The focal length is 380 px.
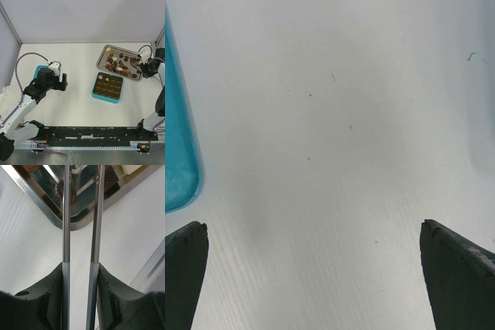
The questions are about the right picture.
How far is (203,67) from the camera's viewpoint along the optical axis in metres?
0.305

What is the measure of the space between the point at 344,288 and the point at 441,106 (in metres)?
0.172

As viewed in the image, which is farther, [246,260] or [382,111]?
[382,111]

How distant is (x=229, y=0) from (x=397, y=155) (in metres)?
0.189

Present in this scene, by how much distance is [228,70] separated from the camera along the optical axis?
306 mm

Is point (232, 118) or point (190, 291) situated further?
point (232, 118)

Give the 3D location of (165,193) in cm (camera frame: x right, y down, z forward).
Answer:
(-12.9, 2.3, 29.0)

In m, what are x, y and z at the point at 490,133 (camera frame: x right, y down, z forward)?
(0.136, -0.027, 0.328)

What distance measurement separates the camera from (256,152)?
30.3 cm

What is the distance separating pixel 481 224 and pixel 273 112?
0.646ft

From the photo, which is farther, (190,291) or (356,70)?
(356,70)

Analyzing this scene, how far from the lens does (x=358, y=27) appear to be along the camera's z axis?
32.2 cm

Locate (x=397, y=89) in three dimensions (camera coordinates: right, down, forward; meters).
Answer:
(0.056, -0.063, 0.321)

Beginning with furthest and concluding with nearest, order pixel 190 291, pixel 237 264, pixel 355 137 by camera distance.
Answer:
pixel 355 137
pixel 237 264
pixel 190 291

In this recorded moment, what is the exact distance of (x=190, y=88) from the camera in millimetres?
302

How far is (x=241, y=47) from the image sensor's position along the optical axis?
0.309 meters

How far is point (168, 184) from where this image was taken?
0.291 meters

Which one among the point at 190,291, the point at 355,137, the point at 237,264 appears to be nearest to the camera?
the point at 190,291

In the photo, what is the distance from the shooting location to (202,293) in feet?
0.944

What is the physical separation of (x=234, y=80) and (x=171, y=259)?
0.223 meters

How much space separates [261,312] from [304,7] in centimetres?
25.1

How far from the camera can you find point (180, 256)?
11.5 cm

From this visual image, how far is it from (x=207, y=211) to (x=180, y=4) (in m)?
0.171
